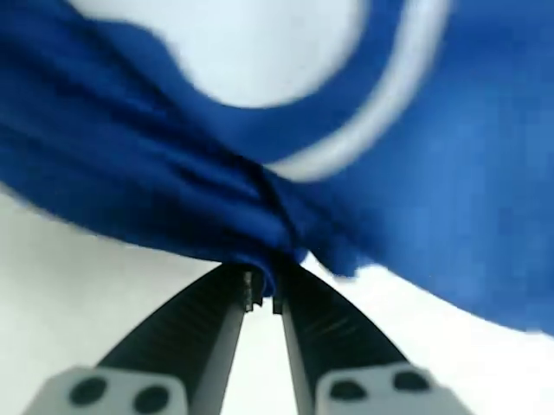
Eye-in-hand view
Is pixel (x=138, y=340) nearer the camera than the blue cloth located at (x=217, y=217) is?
Yep.
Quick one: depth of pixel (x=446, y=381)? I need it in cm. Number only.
16.1
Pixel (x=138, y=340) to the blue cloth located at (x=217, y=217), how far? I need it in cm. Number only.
5.2
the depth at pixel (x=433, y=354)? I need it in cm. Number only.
15.5
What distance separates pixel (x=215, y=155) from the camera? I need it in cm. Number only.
12.7
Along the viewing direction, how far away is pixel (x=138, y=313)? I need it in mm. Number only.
153
